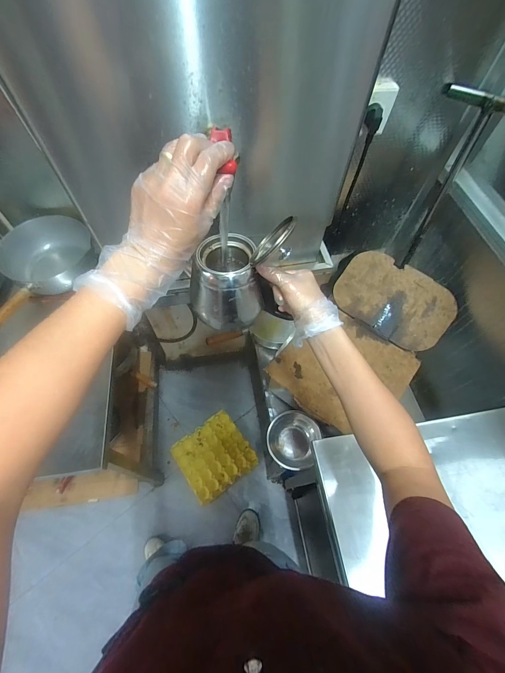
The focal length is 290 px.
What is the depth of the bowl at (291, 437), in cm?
89.3
